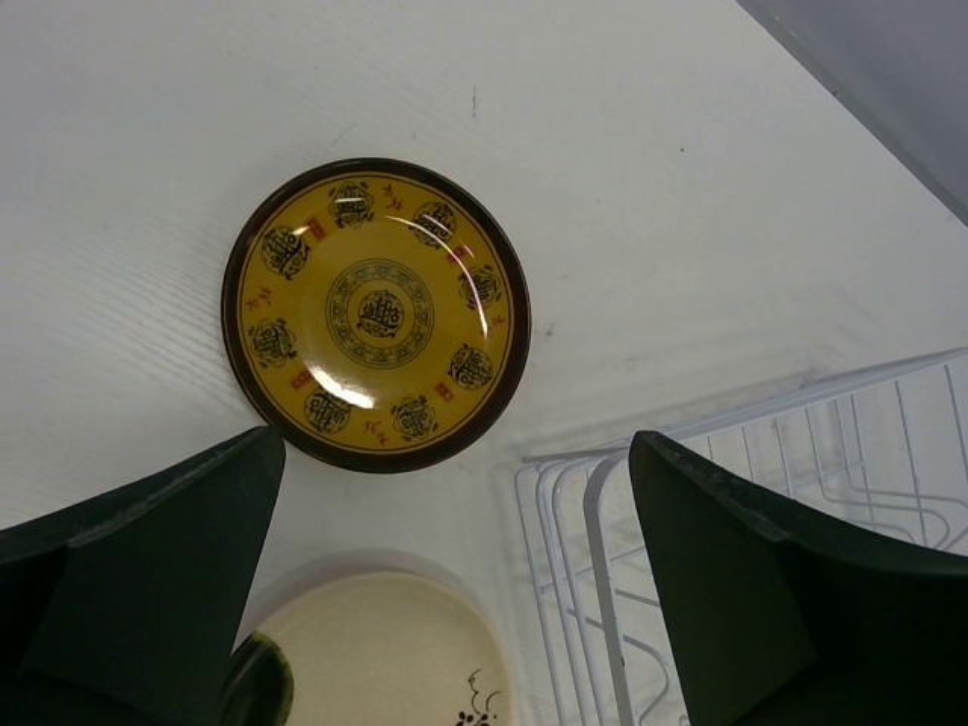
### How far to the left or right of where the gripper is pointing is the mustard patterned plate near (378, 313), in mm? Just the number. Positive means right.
-44

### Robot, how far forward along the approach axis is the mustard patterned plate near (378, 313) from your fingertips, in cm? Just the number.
12.6

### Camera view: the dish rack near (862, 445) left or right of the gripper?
right

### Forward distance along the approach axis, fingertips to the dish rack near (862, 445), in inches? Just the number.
6.2

